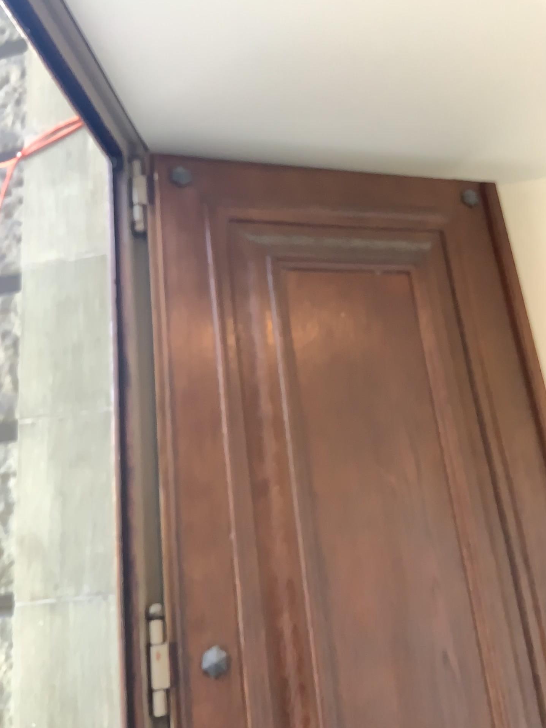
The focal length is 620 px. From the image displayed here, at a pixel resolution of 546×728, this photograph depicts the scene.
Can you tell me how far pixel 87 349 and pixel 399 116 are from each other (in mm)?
1166

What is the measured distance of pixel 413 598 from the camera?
5.17 feet

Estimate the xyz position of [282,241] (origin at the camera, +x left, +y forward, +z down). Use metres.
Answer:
(-0.03, 1.80, -0.36)

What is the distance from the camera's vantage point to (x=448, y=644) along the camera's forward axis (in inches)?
61.4

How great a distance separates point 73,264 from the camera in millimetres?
1952

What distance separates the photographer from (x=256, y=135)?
187 cm

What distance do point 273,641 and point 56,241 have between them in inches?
54.5

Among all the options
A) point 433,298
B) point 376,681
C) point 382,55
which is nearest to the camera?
point 376,681

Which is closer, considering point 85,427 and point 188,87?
point 188,87

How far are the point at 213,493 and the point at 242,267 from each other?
2.09 ft

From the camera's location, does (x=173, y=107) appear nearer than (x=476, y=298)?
Yes

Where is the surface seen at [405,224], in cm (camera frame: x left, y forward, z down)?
(-42, 196, -44)

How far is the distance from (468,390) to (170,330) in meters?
0.88

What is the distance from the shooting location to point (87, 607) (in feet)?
5.40

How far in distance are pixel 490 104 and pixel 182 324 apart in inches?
44.5

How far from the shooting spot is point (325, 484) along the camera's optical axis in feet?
5.26

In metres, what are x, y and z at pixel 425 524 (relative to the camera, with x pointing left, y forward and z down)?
(-0.40, 1.64, 0.42)

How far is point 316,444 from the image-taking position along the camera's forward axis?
1.63 meters

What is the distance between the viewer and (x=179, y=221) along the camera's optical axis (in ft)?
5.72

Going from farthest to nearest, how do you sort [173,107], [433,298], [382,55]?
[433,298] > [173,107] > [382,55]

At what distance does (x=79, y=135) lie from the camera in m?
2.07

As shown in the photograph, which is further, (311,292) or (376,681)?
(311,292)

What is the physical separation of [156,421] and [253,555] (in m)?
0.41
